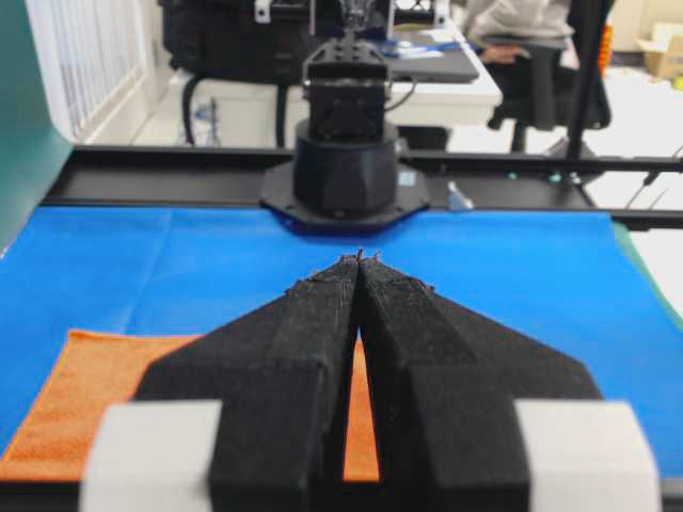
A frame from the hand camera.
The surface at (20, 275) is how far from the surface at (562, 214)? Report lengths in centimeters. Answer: 60.1 cm
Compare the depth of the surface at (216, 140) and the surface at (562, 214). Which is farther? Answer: the surface at (216, 140)
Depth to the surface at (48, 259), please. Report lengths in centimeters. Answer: 71.3 cm
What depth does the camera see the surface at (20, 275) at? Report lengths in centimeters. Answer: 68.5 cm
